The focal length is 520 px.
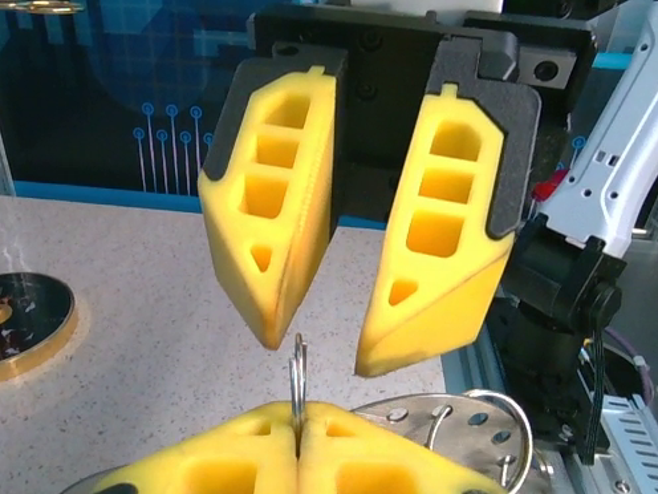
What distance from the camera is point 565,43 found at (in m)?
0.138

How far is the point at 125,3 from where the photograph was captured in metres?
0.671

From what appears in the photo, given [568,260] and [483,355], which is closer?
[568,260]

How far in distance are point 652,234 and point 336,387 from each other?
0.550m

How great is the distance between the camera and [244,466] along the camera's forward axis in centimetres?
7.1

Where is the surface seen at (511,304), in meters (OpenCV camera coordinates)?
(0.199, 0.063, 0.580)

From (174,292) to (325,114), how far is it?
0.494m

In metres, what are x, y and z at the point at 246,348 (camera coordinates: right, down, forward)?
(-0.083, 0.101, 0.510)

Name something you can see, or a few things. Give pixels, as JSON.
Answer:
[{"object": "keyring", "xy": [299, 375]}]

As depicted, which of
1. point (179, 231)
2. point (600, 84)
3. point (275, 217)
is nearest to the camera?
point (275, 217)

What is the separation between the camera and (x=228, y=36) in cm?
68.5

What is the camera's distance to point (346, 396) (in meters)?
0.467

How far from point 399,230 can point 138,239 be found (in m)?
0.623

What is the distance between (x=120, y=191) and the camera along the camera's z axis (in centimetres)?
80.7

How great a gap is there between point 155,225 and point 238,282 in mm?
639

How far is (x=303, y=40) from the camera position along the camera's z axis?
0.139m

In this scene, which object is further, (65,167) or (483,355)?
(65,167)

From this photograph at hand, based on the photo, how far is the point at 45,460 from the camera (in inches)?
15.13
